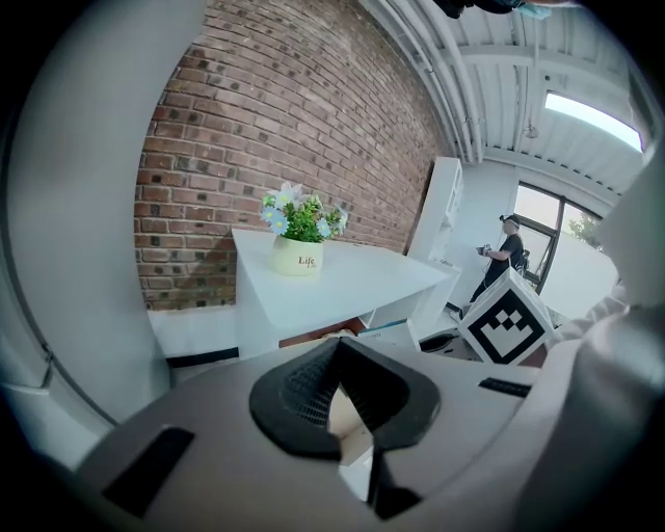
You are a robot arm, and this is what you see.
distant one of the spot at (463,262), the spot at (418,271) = the spot at (463,262)
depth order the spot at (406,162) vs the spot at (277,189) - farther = the spot at (406,162)
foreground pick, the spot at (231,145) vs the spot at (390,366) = the spot at (390,366)
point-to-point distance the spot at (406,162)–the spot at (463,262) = 202cm
